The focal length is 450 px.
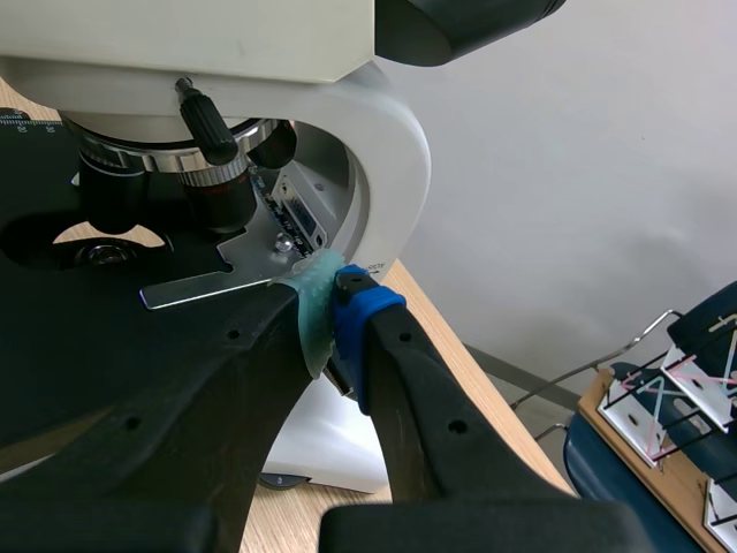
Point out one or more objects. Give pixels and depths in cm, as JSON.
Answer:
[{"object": "nosepiece", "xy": [151, 159], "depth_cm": 12.2}]

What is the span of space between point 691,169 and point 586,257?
30.4cm

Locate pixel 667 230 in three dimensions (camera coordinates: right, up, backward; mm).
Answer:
(702, 104, -1074)

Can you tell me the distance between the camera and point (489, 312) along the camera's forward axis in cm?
135.9

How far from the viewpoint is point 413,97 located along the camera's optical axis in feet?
3.08

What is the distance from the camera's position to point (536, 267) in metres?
1.22

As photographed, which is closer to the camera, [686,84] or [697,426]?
[686,84]

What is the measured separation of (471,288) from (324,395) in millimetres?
1035

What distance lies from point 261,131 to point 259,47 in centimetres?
3.4

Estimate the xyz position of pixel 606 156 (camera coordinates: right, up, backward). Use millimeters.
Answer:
(501, 257, -972)

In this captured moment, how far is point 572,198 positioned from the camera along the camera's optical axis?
105.6cm

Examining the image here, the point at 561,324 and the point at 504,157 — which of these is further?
the point at 561,324

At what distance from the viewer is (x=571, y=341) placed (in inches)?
53.87

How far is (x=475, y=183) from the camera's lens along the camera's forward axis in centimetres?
105.9

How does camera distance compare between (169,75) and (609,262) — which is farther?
(609,262)

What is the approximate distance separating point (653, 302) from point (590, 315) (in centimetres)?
16.4

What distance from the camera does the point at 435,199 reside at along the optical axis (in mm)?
1101

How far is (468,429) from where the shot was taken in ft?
0.22
